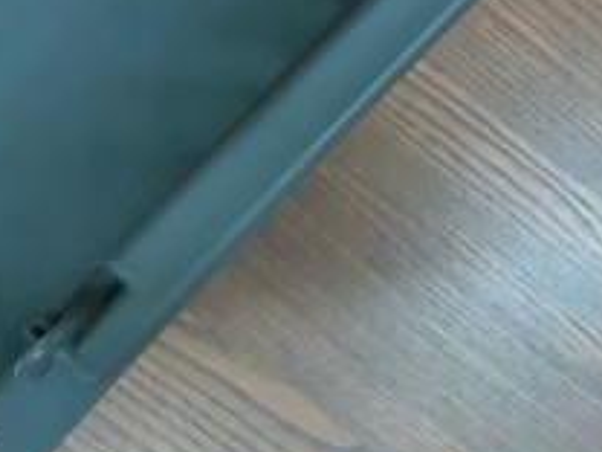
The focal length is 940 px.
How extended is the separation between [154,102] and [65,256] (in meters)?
0.081

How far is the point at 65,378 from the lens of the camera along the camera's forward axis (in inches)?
7.31

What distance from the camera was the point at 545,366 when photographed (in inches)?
17.80

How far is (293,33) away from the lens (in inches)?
17.79

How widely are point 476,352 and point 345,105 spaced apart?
0.303m

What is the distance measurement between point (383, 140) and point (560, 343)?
0.429ft

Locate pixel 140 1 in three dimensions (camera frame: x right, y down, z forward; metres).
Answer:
(-0.074, -0.106, 0.458)

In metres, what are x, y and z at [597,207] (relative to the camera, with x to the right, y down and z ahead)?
(0.145, -0.008, 0.446)

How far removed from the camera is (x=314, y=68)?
174 mm

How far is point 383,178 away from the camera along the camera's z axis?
1.497 feet

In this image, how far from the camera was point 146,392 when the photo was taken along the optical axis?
0.471m

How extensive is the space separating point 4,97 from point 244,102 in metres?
0.109

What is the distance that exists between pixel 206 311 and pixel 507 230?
0.485 feet

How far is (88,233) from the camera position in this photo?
464 millimetres

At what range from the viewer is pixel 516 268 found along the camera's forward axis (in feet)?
1.481

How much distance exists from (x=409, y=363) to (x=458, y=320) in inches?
1.23

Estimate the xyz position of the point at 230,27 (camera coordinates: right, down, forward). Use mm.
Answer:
(-32, -94, 455)

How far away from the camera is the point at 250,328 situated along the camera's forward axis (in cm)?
46.5
